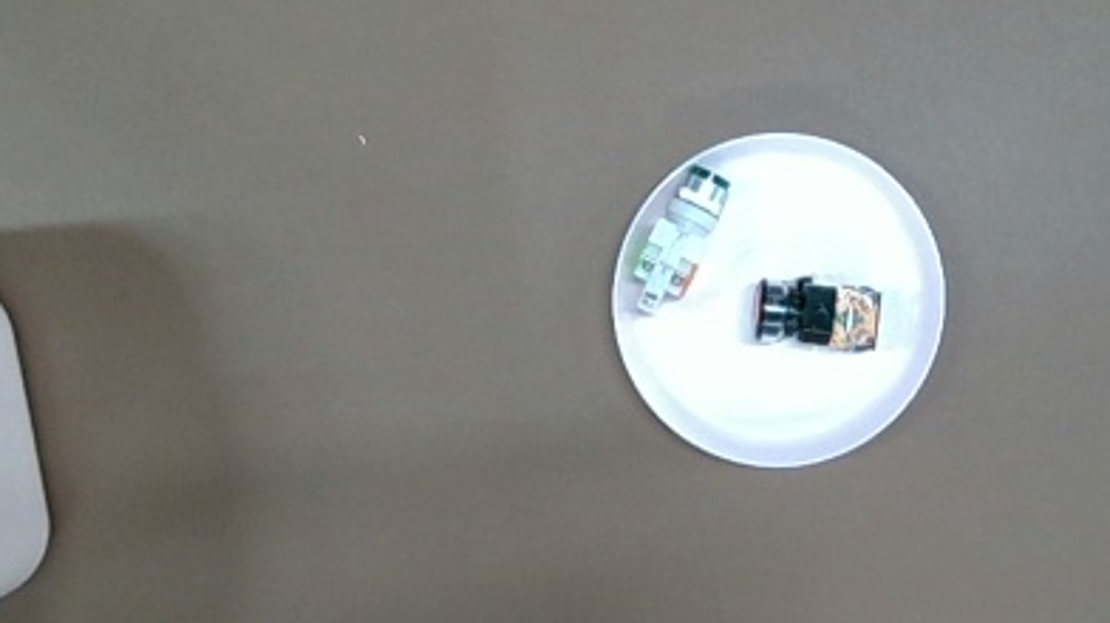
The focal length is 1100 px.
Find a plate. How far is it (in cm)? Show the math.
Position in the image: (819, 210)
Opposite edges: (613, 300), (944, 300)
Size in pixels = 944 - 613 = 331 px
Physical size ≈ 18.6 cm
Depth = focal length · physical size / size in pixels = 1100 · 18.6 / 331 = 61.8 cm
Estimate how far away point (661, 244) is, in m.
0.59
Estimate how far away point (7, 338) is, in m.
0.62
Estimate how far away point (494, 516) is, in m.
0.65
